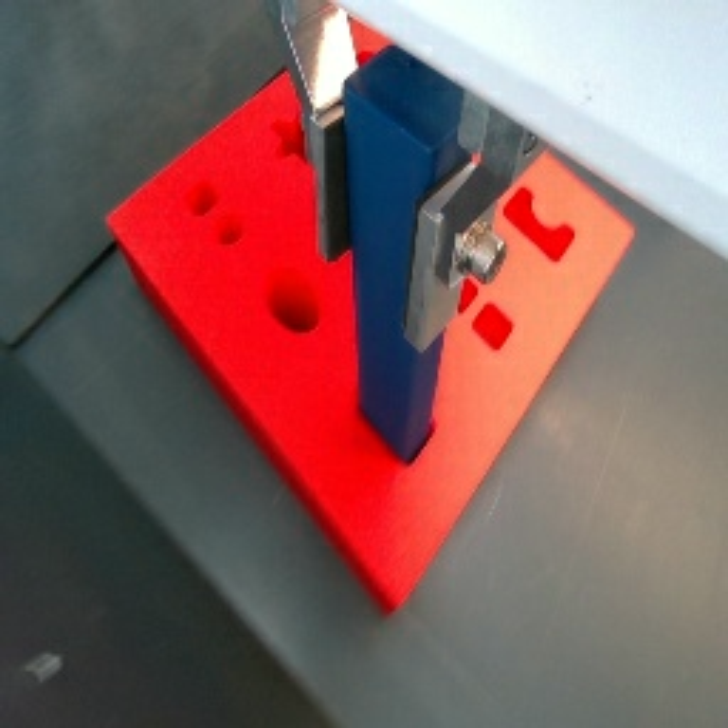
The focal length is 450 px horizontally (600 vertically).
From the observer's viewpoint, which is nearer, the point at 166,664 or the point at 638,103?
the point at 638,103

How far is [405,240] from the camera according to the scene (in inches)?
5.20

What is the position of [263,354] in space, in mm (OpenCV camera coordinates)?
(-48, -5, 234)

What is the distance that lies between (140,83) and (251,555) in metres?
0.253

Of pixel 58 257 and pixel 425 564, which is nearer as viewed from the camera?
pixel 425 564

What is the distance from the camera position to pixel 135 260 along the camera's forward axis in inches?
9.85

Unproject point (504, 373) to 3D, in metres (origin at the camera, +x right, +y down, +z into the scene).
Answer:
(0.080, 0.003, 0.239)

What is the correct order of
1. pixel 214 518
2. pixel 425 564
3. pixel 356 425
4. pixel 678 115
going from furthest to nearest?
pixel 214 518 → pixel 356 425 → pixel 425 564 → pixel 678 115

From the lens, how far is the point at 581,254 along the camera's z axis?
0.270m

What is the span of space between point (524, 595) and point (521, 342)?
0.107m

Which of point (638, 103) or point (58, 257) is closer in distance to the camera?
point (638, 103)

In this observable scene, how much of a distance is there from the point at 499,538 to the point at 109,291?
277 millimetres

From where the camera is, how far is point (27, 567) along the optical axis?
0.153 m

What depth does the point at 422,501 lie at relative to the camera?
21.3 cm

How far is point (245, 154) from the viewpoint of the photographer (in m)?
0.280

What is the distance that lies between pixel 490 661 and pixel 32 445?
247 mm

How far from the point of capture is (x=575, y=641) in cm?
24.2

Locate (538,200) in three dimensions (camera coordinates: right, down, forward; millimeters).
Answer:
(117, -80, 283)

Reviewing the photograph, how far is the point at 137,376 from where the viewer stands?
27.9 centimetres

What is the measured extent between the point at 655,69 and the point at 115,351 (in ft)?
0.975

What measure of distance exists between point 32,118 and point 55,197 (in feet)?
0.118

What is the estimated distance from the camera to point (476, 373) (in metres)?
0.237

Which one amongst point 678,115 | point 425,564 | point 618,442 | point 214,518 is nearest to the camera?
point 678,115
